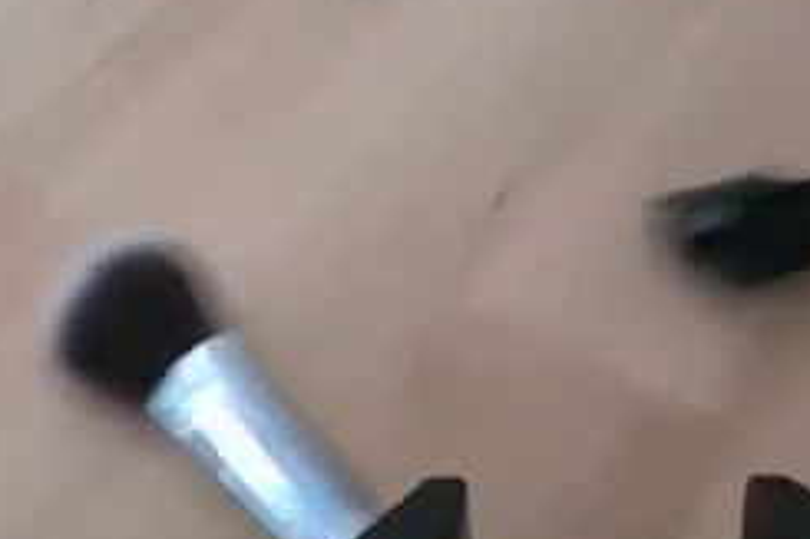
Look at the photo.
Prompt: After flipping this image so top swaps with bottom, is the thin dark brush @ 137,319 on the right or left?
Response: left

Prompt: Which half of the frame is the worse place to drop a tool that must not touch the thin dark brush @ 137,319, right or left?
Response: left

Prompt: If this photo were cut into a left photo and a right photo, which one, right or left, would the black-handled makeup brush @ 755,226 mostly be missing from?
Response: left

